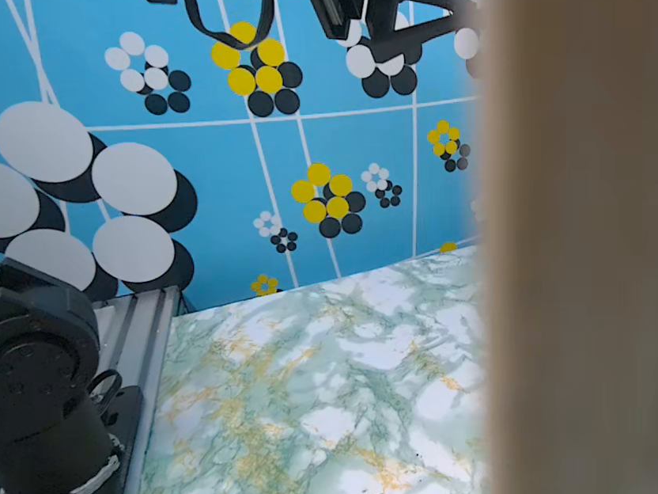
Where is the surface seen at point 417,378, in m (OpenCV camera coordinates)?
(0.078, 0.107, 0.465)

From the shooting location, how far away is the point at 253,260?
2.465 feet

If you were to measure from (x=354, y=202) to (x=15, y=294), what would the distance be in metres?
0.41

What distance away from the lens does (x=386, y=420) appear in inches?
16.94

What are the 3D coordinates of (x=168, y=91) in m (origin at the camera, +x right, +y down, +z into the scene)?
(-0.155, -0.153, 0.677)

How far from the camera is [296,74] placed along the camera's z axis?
2.235 ft

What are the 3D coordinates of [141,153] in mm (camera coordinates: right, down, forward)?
(-186, -92, 697)

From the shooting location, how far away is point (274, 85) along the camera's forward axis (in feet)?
2.24

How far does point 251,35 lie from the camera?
66.0 centimetres

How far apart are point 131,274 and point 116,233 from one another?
0.158 feet

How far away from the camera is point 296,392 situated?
0.49 meters

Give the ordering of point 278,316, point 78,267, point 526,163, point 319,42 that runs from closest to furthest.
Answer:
point 526,163 < point 278,316 < point 319,42 < point 78,267

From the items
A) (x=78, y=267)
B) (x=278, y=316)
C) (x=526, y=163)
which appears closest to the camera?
(x=526, y=163)

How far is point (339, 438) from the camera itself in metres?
0.42

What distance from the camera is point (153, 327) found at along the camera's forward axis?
63.0 centimetres

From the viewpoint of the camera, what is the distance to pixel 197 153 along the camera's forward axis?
703 mm

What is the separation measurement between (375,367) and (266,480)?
0.13 metres

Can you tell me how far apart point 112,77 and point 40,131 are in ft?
0.28

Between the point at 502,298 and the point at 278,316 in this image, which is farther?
the point at 278,316

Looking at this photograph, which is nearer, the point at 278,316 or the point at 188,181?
the point at 278,316

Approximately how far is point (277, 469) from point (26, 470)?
145 mm

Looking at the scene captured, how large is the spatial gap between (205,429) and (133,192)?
1.059ft

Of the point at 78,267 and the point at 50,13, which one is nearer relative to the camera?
the point at 50,13
